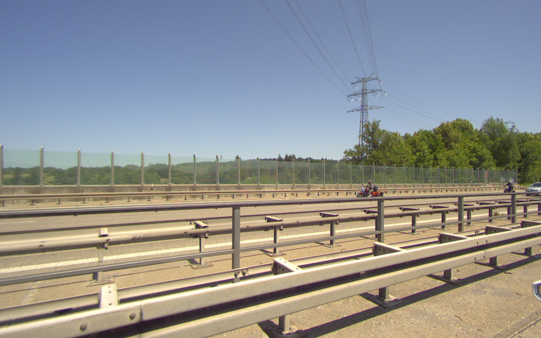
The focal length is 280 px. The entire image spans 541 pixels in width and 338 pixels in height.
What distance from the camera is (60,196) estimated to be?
59.0 ft

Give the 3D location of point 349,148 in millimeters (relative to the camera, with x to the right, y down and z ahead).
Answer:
(19352, -4726, 68600)

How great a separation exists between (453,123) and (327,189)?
189 feet

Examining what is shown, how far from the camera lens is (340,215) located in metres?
5.65

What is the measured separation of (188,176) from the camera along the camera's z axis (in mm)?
23432

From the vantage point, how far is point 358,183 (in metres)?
33.2

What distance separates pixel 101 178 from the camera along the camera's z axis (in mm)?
20238

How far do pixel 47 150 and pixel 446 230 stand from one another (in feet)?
74.4

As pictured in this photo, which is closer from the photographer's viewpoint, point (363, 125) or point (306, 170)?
point (306, 170)

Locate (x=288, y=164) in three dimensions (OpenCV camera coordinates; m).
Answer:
(1.88, -0.39, 28.73)

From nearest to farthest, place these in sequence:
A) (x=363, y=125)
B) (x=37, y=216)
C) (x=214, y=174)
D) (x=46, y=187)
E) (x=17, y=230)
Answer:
(x=17, y=230)
(x=37, y=216)
(x=46, y=187)
(x=214, y=174)
(x=363, y=125)

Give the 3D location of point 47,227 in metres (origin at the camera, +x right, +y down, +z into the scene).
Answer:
(-6.93, 1.74, 8.79)

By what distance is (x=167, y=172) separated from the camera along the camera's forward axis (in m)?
22.6

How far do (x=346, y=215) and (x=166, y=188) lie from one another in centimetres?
1927

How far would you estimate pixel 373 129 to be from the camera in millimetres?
67408

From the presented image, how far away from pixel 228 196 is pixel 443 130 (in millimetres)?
63707

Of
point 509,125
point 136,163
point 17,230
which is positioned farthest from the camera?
point 509,125

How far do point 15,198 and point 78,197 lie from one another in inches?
127

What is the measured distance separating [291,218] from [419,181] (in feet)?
130

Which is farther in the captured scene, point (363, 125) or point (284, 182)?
point (363, 125)

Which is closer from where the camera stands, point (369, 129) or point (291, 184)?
point (291, 184)

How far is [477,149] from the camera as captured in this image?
5471 centimetres

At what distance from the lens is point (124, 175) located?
21.0m
